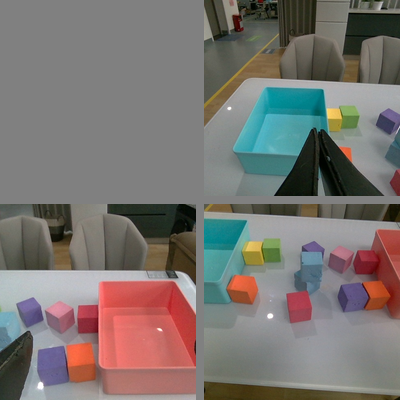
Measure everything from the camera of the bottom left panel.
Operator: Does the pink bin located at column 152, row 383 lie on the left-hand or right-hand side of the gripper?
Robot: right
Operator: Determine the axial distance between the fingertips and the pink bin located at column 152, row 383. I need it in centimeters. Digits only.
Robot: 17.6
